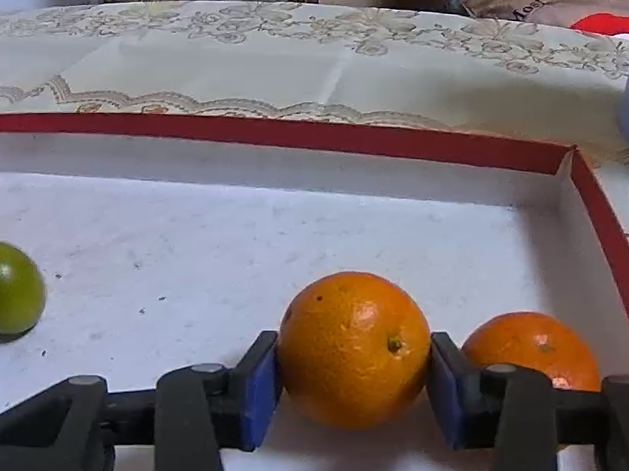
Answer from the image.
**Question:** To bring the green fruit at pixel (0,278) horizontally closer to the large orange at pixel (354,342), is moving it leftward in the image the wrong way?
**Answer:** Yes.

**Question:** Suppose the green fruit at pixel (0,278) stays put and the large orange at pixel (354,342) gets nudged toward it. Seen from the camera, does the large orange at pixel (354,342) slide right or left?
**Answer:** Left.

